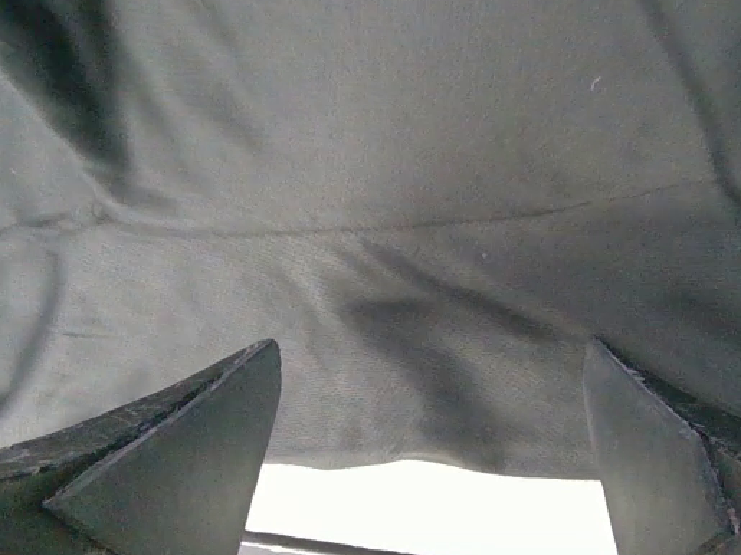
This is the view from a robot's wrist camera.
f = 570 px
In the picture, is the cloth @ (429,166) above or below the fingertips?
above

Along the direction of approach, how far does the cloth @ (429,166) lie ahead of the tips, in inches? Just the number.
1.4

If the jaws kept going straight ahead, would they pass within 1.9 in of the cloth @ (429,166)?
yes

